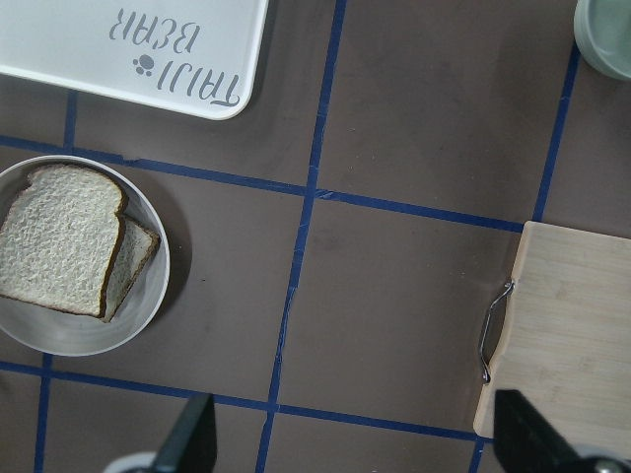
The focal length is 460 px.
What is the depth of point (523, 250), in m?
0.473
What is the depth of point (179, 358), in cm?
49.5
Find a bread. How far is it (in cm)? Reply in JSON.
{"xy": [62, 232], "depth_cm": 43.7}
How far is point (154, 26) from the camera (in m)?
0.442
